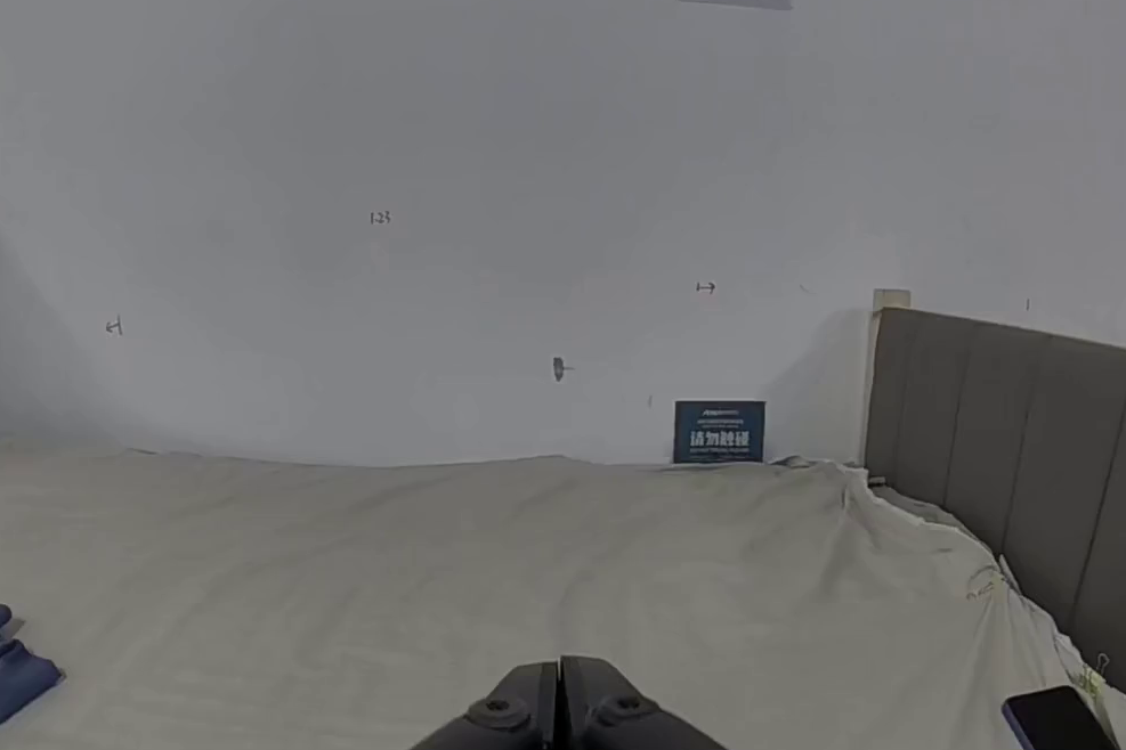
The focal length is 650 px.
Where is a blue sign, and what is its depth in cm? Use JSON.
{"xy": [712, 430], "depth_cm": 121.7}
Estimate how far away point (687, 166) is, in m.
1.132
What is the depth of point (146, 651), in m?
0.512
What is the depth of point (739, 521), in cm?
87.0
